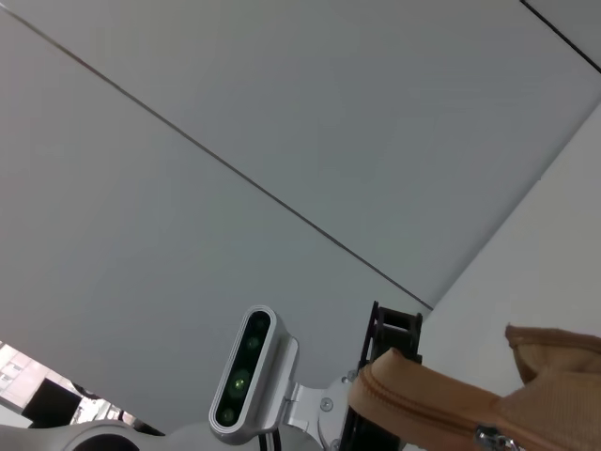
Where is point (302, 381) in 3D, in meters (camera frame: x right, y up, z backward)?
(-0.007, -0.246, -0.909)

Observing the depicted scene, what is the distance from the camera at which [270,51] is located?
783 mm

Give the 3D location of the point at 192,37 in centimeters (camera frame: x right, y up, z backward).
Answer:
(-15.3, 25.5, -76.9)

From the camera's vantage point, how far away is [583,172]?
75.0 cm

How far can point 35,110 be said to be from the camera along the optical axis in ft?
2.53

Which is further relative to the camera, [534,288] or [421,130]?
[421,130]

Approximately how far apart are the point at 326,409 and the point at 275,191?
1.605ft

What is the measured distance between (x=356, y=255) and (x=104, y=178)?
15.06 inches

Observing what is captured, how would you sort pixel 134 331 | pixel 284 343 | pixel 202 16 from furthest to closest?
pixel 134 331, pixel 202 16, pixel 284 343

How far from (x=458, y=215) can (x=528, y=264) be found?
16.2 cm

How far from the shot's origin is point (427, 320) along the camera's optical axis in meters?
0.87

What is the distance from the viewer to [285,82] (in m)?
0.79

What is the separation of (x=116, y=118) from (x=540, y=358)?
67.4cm

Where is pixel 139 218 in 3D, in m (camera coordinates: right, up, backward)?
(-0.241, 0.012, -0.821)

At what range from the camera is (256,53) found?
0.78 metres

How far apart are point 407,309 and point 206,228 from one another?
0.34m

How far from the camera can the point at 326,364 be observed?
0.91 metres

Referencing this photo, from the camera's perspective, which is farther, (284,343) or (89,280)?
(89,280)

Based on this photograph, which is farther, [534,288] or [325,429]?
[534,288]

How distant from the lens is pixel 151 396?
34.90 inches

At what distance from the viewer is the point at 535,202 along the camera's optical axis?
81.0 centimetres

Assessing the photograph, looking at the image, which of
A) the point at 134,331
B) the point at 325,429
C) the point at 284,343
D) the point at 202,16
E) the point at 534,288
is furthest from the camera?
the point at 134,331

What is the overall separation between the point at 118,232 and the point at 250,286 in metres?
0.21
